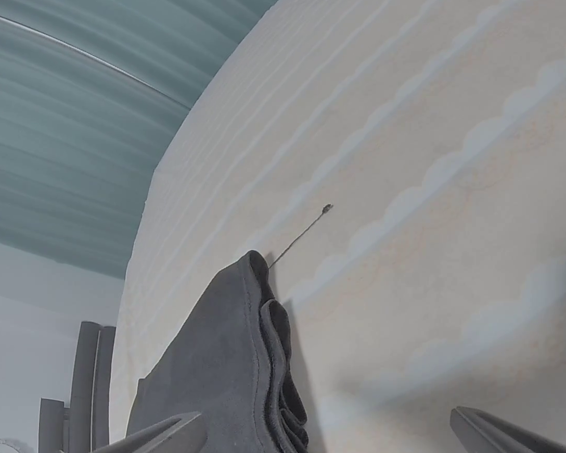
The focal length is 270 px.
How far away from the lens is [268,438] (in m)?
0.121

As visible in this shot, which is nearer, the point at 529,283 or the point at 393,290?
the point at 529,283

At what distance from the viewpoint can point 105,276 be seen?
217.9cm

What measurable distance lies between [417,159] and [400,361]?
110 mm

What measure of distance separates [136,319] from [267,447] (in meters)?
0.535

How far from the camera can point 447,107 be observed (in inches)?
5.50

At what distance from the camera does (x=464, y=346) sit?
0.276 ft

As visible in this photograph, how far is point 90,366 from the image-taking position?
1644 millimetres

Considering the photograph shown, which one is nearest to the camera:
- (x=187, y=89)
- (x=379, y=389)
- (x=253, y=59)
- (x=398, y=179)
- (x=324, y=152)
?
(x=379, y=389)

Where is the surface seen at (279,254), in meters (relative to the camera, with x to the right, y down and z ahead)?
(-0.003, 0.021, 0.206)

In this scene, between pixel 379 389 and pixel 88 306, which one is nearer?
pixel 379 389

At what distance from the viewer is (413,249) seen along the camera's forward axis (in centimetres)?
12.2

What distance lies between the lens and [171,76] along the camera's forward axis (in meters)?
1.346

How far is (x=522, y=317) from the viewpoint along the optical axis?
72mm

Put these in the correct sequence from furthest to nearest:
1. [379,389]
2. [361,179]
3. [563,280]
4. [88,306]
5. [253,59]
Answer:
[88,306], [253,59], [361,179], [379,389], [563,280]

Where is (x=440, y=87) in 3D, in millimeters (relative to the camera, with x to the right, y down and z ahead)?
(96, -93, 149)

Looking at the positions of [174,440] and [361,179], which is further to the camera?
[361,179]

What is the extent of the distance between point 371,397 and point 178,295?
1.047 ft

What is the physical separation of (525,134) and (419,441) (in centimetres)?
14.9

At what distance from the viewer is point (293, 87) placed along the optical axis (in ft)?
1.077

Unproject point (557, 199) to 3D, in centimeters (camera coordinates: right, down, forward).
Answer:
(10.9, -1.7, 7.7)

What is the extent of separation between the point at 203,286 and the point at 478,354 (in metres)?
0.276

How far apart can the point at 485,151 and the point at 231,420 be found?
0.223 metres
